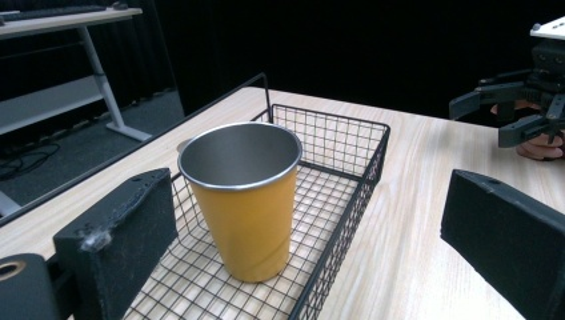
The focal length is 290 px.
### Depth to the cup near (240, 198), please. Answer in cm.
Looks like 17.1 cm.

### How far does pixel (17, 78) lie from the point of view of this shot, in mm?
It's 1625 mm away.

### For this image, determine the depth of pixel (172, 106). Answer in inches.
Its depth is about 92.4 in.

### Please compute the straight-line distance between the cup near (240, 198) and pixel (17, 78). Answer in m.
They're about 2.124 m apart.

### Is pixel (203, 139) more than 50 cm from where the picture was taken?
No

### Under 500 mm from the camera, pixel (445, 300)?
Yes

